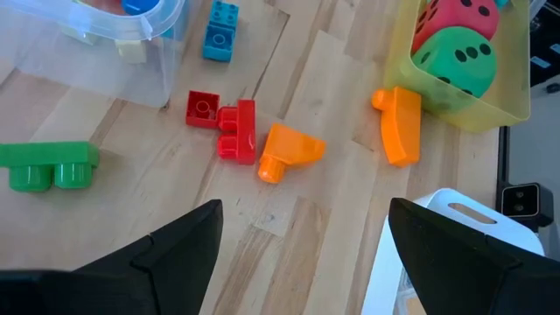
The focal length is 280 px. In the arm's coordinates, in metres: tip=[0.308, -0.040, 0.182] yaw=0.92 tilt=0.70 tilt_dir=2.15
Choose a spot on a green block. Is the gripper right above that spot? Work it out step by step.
Green block: at (66, 158)
Spot straight below the gripper: (242, 233)
Error right in the image ≈ -0.158 m
Error up in the image ≈ 0.058 m
Image right, in the arm's axes = (cos(yaw), sin(yaw)) = (cos(0.92), sin(0.92)) = (0.606, 0.796)
Image up, in the arm's axes = (-sin(yaw), cos(yaw)) = (-0.796, 0.606)
Move = error right * image right + error up * image up = -0.158 * (0.606, 0.796) + 0.058 * (-0.796, 0.606) = (-0.142, -0.091) m
New position = tip + move = (0.308, -0.040) + (-0.142, -0.091) = (0.166, -0.131) m
Distance to move = sqrt((-0.142)^2 + (-0.091)^2) = 0.169 m
Lined up (within 0.02 m)? 0.169 >= 0.02, so no
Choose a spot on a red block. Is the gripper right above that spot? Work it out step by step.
Red block: at (203, 103)
Spot straight below the gripper: (242, 233)
Error right in the image ≈ -0.049 m
Error up in the image ≈ 0.131 m
Image right, in the arm's axes = (cos(yaw), sin(yaw)) = (cos(0.92), sin(0.92)) = (0.606, 0.796)
Image up, in the arm's axes = (-sin(yaw), cos(yaw)) = (-0.796, 0.606)
Move = error right * image right + error up * image up = -0.049 * (0.606, 0.796) + 0.131 * (-0.796, 0.606) = (-0.134, 0.040) m
New position = tip + move = (0.308, -0.040) + (-0.134, 0.040) = (0.174, 0.000) m
Distance to move = sqrt((-0.134)^2 + 0.040^2) = 0.140 m
Lined up (within 0.02 m)? 0.140 >= 0.02, so no
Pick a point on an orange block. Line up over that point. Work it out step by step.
Orange block: at (397, 101)
Spot straight below the gripper: (242, 233)
Error right in the image ≈ 0.184 m
Error up in the image ≈ 0.161 m
Image right, in the arm's axes = (cos(yaw), sin(yaw)) = (cos(0.92), sin(0.92)) = (0.606, 0.796)
Image up, in the arm's axes = (-sin(yaw), cos(yaw)) = (-0.796, 0.606)
Move = error right * image right + error up * image up = 0.184 * (0.606, 0.796) + 0.161 * (-0.796, 0.606) = (-0.017, 0.244) m
New position = tip + move = (0.308, -0.040) + (-0.017, 0.244) = (0.291, 0.204) m
Distance to move = sqrt((-0.017)^2 + 0.244^2) = 0.245 m
Lined up to begin with (within 0.02 m)? 0.245 >= 0.02, so no
